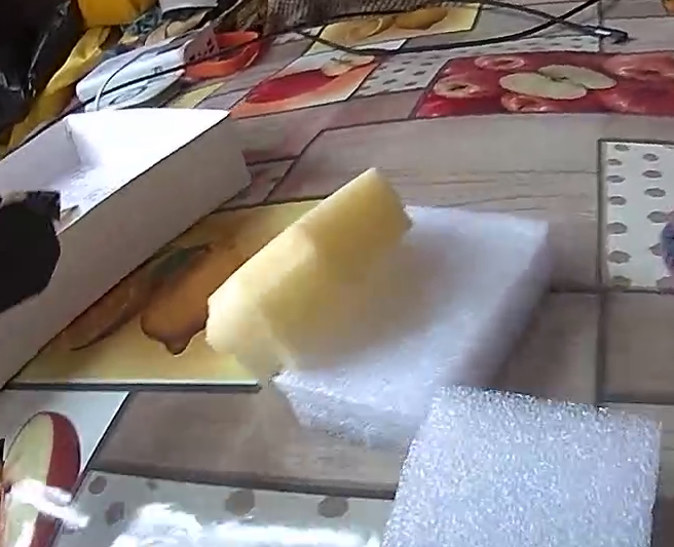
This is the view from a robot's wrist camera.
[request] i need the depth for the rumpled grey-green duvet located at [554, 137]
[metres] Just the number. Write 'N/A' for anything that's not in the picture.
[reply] N/A
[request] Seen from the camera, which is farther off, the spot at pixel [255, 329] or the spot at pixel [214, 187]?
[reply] spot at pixel [214, 187]
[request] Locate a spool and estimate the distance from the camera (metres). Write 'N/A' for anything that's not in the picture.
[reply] N/A
